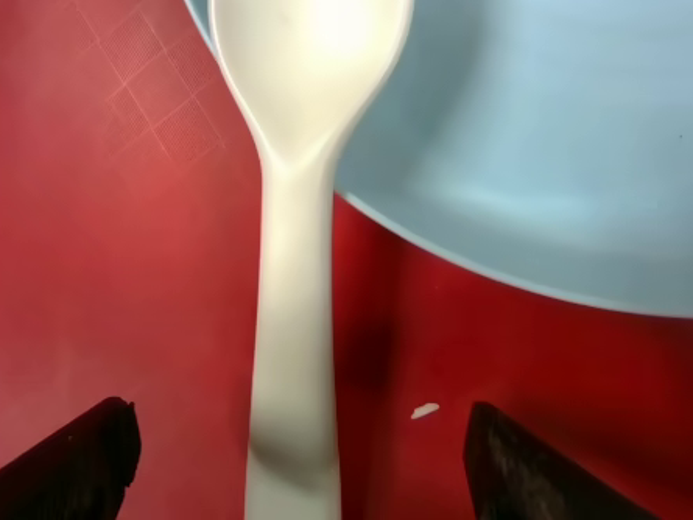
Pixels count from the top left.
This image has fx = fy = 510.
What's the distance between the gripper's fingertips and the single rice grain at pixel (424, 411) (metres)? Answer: About 0.03 metres
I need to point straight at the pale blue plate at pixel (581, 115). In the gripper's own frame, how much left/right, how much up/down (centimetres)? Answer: 6 centimetres to the right; 5 centimetres up
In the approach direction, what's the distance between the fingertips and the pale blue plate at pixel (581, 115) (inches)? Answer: About 1 inch
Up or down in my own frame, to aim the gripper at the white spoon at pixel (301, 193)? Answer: Up
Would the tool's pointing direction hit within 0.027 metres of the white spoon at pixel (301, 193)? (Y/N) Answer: N
